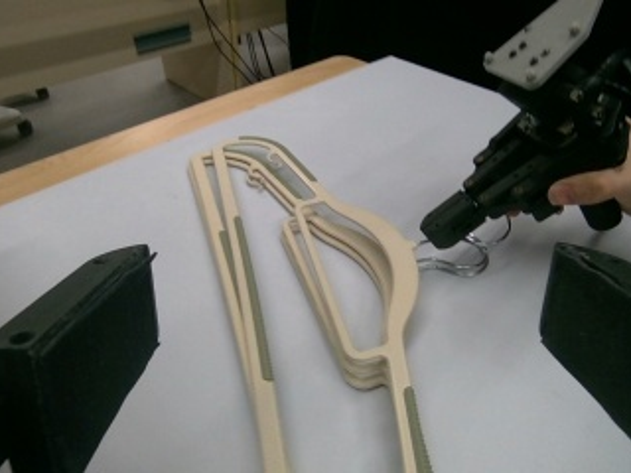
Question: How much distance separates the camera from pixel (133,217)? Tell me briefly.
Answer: In camera coordinates, pixel (133,217) has a depth of 371 mm.

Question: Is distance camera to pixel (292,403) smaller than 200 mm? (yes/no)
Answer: no

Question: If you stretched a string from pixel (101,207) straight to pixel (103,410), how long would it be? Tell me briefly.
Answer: Pixel (101,207) and pixel (103,410) are 350 mm apart.

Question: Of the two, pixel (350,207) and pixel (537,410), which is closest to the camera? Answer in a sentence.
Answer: Looking at pixel (350,207) and pixel (537,410), what sits nearer the lens is pixel (537,410).

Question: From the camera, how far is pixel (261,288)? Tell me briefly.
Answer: The camera is separated from pixel (261,288) by 315 mm.

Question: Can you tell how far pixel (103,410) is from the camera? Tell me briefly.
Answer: The distance between the lens and pixel (103,410) is 74 mm.

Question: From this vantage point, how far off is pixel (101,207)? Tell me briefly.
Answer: The photo places pixel (101,207) at a depth of 381 mm.

